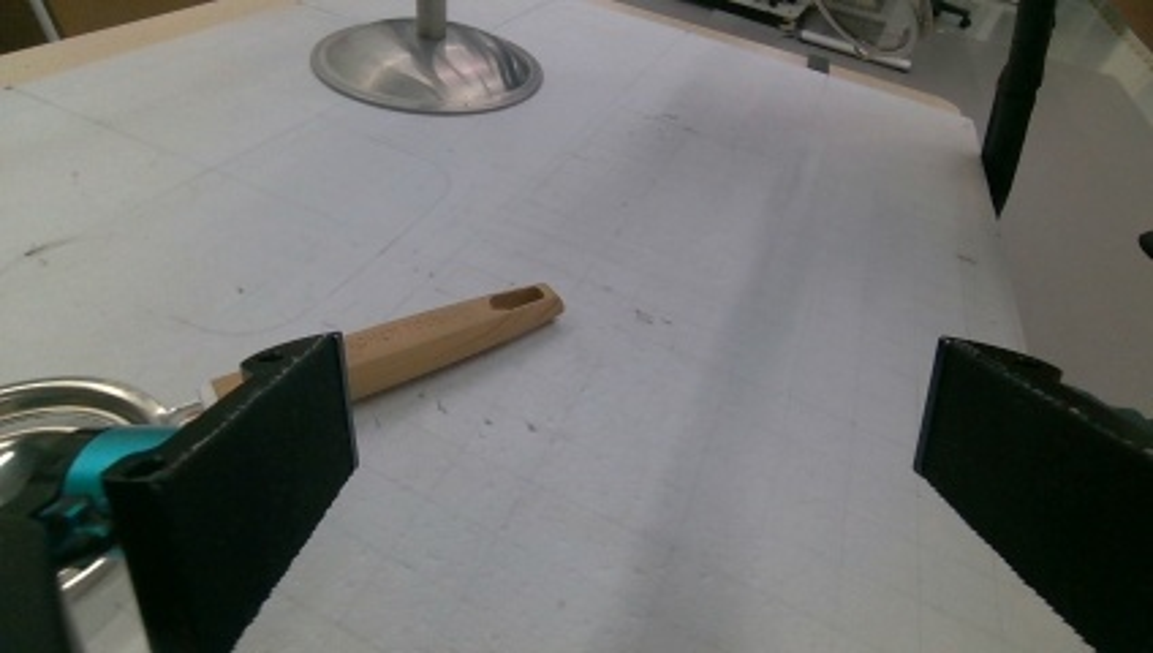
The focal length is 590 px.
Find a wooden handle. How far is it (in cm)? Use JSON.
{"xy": [414, 346], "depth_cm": 19.4}
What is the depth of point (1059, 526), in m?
0.06
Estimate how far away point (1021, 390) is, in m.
0.06
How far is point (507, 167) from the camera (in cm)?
31.6
